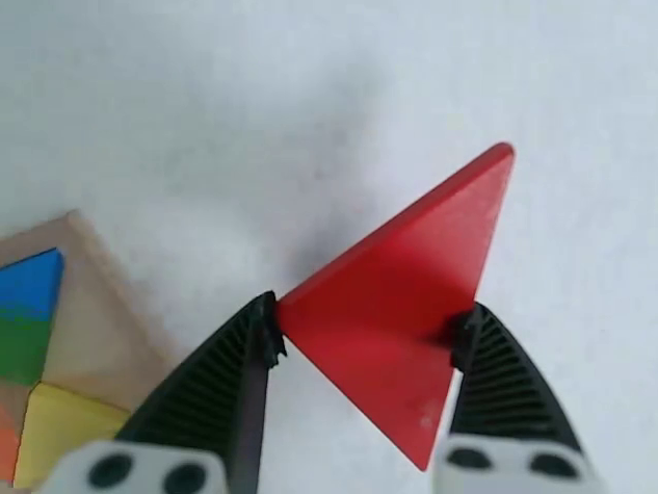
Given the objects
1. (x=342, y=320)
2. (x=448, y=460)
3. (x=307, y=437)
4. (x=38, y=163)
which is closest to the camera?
(x=448, y=460)

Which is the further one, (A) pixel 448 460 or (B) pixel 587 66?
(B) pixel 587 66

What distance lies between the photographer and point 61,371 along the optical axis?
211mm

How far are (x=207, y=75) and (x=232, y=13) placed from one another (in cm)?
2.0

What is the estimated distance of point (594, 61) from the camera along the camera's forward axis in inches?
5.68

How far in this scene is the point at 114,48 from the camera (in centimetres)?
14.9

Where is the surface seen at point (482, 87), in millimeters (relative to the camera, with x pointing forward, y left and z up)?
(149, -48, 50)

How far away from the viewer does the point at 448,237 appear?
0.11 metres

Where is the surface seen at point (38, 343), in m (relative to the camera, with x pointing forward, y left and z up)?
(0.203, 0.125, -0.042)

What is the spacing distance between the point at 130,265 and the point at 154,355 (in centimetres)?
4.4

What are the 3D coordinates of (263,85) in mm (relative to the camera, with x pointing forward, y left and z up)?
(151, 21, 52)

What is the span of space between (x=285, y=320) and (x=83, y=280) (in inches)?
4.40

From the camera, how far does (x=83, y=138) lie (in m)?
0.16

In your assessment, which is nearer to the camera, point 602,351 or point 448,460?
point 448,460

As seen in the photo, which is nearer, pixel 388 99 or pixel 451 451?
pixel 451 451

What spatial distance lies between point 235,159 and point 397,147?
56mm

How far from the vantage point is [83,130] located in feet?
0.53

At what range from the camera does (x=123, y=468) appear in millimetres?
75

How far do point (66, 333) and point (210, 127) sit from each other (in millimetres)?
114

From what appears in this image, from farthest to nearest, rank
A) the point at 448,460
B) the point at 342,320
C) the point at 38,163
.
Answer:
the point at 38,163, the point at 342,320, the point at 448,460

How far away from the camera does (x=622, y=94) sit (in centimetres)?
14.7

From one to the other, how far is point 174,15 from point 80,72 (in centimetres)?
3.7

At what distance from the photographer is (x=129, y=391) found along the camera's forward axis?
0.21m
